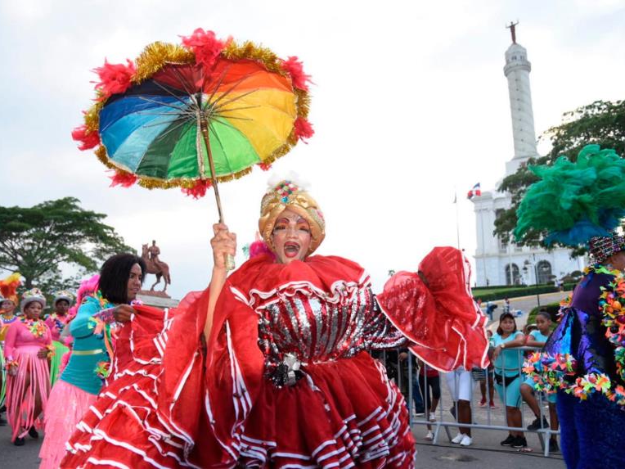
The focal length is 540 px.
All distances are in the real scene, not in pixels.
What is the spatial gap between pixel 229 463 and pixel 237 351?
1.49ft

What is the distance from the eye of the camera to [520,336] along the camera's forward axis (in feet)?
23.6

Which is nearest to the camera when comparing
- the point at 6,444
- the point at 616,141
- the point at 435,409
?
the point at 6,444

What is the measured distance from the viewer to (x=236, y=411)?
219 cm

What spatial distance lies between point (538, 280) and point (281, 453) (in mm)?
67884

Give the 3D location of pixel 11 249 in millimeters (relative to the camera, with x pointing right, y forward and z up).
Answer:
(-16906, 29728, -825)

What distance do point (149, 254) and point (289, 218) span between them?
15.8 meters

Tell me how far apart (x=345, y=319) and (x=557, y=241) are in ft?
9.29

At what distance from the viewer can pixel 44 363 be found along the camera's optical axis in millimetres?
7587

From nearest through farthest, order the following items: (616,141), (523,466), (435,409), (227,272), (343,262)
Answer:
(227,272) < (343,262) < (523,466) < (435,409) < (616,141)

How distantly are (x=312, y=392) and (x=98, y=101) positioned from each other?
180 cm

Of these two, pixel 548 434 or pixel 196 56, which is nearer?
pixel 196 56

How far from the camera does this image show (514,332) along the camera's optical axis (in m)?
7.42

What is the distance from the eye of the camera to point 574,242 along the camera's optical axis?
4359 mm

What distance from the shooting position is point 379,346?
2.90 m

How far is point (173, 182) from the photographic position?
10.8ft

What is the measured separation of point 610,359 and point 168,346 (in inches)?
122

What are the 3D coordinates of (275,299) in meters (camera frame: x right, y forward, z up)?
(-0.18, 2.59, -0.31)

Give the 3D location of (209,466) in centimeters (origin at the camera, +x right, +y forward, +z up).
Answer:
(-43, 221, -96)

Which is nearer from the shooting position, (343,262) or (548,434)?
(343,262)

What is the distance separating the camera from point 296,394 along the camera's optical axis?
2.47 m

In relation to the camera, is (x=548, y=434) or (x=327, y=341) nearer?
(x=327, y=341)

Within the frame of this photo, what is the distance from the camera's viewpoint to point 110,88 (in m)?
2.63
